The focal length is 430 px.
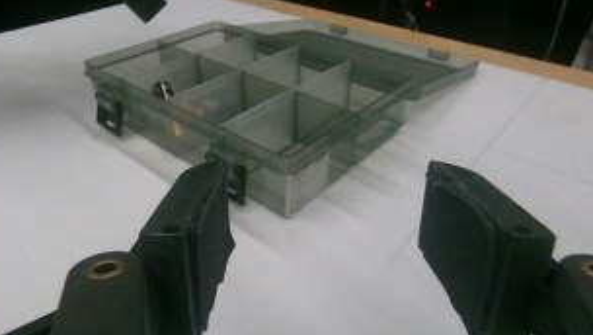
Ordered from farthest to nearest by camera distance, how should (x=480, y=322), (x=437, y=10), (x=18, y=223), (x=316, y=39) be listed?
(x=437, y=10) > (x=316, y=39) > (x=18, y=223) > (x=480, y=322)

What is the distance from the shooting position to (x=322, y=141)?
221mm

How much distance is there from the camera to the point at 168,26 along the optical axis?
503 millimetres

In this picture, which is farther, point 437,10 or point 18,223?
point 437,10

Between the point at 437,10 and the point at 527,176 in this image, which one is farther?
the point at 437,10

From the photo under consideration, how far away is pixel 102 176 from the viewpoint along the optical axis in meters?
0.258

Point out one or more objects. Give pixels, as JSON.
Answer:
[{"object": "box", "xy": [270, 148]}]

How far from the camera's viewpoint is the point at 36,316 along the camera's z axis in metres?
0.175

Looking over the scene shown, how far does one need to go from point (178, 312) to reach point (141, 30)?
1.571ft

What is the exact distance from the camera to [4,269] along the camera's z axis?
0.196 metres

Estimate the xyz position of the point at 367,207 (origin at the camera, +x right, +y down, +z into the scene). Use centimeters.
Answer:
(4.0, 2.2, 23.8)

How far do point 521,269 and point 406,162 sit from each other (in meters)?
0.206

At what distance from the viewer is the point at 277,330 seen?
0.173m

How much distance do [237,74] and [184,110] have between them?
0.198 ft

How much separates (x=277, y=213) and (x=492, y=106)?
215 mm

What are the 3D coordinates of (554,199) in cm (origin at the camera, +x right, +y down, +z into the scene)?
(15.0, 1.9, 24.6)

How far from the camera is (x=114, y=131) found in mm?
289

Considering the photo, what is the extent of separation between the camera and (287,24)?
474 mm
